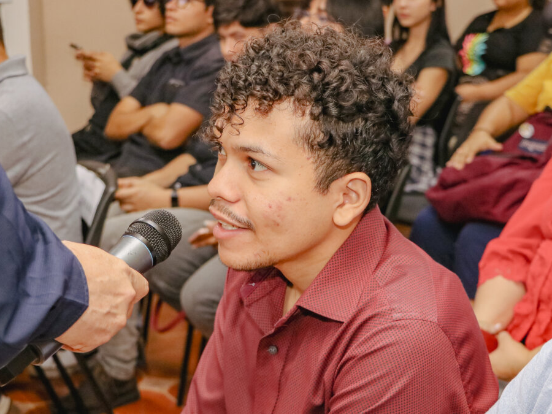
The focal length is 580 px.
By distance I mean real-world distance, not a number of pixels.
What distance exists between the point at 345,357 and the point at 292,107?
47 centimetres

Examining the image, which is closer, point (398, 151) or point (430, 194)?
point (398, 151)

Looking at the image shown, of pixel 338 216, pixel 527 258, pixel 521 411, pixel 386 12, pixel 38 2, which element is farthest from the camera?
pixel 38 2

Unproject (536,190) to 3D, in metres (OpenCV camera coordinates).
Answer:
(0.82, -0.05, 1.81)

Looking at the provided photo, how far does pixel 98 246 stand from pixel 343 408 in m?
1.38

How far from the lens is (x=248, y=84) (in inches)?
44.4

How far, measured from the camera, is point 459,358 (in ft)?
3.38

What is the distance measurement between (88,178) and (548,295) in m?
1.68

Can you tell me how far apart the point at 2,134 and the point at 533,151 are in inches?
76.7

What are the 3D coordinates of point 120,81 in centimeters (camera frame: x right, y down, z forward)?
(-90, -73, 338)

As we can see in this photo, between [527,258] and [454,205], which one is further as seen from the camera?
[454,205]

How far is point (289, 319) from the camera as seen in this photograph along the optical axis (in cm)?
111

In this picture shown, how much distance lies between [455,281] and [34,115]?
1.64m

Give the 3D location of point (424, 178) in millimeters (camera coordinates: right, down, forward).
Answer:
(731, -139, 2846)

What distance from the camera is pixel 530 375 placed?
0.94 metres

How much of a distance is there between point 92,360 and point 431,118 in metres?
1.91

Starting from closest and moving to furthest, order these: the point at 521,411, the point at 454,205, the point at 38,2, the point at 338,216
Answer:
the point at 521,411
the point at 338,216
the point at 454,205
the point at 38,2

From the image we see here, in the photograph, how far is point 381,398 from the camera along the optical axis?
0.96 m

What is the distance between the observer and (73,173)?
88.1 inches

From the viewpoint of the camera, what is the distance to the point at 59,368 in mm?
2172

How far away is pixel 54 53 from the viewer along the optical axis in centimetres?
456

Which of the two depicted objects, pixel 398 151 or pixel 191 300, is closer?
pixel 398 151

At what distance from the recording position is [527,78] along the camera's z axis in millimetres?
2481
